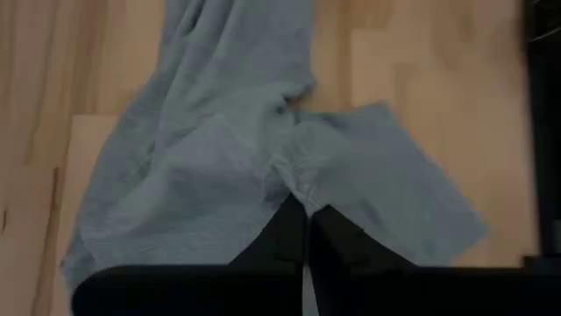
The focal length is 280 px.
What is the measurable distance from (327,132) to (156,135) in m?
0.167

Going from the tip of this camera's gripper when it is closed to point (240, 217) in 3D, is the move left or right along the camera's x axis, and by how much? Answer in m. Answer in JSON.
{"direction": "left", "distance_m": 0.049}

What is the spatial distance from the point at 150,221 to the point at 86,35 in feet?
0.659

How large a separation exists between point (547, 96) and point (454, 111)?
107 mm

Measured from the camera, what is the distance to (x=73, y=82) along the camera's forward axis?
0.909 feet

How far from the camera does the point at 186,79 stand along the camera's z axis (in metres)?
0.276

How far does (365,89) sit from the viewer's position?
303 mm

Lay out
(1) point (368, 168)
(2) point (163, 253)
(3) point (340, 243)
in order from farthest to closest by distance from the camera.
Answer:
(1) point (368, 168)
(2) point (163, 253)
(3) point (340, 243)

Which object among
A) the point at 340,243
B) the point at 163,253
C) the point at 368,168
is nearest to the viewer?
the point at 340,243

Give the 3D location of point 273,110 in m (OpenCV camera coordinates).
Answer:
(-0.009, -0.050, 0.279)

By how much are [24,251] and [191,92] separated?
21.1cm

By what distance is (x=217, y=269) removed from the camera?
3.5 centimetres

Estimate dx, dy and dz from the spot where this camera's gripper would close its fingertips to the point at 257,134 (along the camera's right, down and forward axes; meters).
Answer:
(-0.034, -0.044, 0.158)

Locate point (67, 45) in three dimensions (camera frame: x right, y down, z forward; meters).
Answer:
(-0.215, -0.116, 0.280)

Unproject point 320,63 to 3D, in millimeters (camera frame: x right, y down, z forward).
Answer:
(40, -103, 302)

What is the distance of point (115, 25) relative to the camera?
28.6 centimetres

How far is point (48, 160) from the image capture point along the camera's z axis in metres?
0.268

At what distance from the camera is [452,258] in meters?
0.290

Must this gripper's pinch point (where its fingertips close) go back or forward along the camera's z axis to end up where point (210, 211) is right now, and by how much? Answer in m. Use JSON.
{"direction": "forward", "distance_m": 0.149}

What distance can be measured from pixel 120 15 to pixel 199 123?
144mm

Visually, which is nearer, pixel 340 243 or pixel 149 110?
pixel 340 243

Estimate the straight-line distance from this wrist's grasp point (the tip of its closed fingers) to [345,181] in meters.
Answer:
0.184

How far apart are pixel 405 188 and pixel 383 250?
0.822 ft

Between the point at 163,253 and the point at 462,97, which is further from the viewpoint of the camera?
the point at 462,97

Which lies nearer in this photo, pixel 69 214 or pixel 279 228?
pixel 279 228

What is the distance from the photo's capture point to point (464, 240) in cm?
29.4

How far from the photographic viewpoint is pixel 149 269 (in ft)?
0.114
